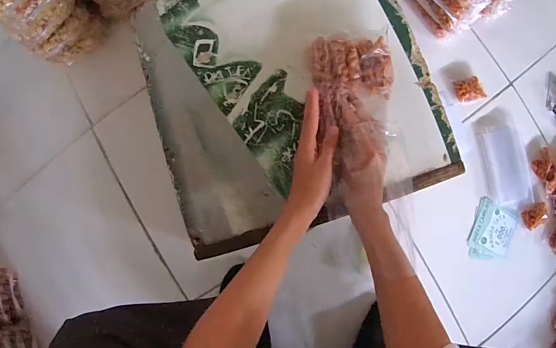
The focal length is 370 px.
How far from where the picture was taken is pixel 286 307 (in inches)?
24.00

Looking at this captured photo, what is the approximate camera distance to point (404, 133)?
1.538ft

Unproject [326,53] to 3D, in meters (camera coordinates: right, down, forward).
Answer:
(0.064, -0.153, 0.446)

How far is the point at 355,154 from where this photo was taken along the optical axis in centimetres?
42.2

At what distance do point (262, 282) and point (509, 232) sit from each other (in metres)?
0.54

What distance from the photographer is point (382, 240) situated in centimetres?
40.3

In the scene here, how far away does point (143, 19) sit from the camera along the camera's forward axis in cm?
49.3

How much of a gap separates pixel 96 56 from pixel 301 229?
58.5 centimetres

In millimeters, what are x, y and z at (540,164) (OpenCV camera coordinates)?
(559, -25, 627)

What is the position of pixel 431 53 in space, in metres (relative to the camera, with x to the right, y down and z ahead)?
(0.322, -0.249, 0.682)

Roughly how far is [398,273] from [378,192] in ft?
0.32

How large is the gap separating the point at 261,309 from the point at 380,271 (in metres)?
0.14

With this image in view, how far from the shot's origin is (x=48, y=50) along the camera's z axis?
597mm

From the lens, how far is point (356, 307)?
637 millimetres

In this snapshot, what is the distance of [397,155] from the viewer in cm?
46.6

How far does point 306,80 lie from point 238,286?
285mm

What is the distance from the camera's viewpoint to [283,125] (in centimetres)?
48.5
